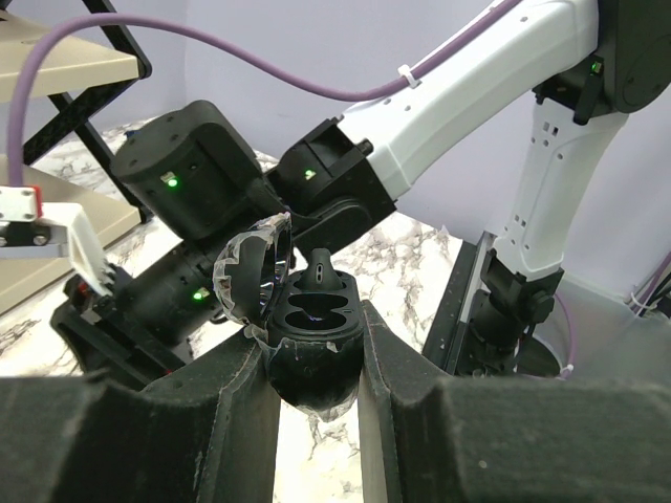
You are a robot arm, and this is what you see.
Tell me the distance from the viewpoint to the spot at pixel (x=618, y=293). Report lengths in m. Looks like 0.756 m.
At what distance from the camera does the spot at pixel (x=507, y=409) appear? Report lengths in m. Estimated at 0.032 m.
please estimate depth for the spot at pixel (x=604, y=156)
Report lengths in m. It's about 0.662 m away.
